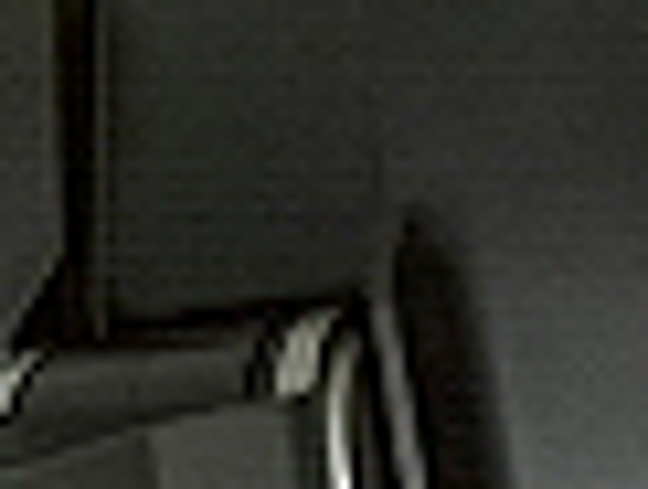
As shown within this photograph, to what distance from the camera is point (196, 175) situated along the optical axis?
0.544m

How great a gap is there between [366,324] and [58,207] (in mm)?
218

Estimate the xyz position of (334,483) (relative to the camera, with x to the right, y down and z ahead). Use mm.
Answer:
(2, 88, 368)

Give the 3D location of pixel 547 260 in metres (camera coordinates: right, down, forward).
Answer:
(0.094, 0.006, 0.433)

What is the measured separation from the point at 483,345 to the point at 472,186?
0.071 m

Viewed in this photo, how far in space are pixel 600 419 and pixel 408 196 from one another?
0.401 feet

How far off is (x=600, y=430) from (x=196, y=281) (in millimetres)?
218

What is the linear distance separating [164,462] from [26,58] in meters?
0.341

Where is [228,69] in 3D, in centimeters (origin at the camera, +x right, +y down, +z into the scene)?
(-5.6, -10.2, 55.0)

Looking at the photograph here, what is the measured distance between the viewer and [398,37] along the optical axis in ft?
1.512

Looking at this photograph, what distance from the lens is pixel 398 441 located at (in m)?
0.404

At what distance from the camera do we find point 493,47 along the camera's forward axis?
44.8 centimetres

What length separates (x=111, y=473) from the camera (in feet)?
0.948

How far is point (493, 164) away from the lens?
1.452ft

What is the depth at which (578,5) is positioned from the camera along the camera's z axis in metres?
0.439

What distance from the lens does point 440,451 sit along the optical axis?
429 mm

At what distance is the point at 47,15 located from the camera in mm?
561

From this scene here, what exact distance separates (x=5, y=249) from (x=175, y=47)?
15.8 centimetres
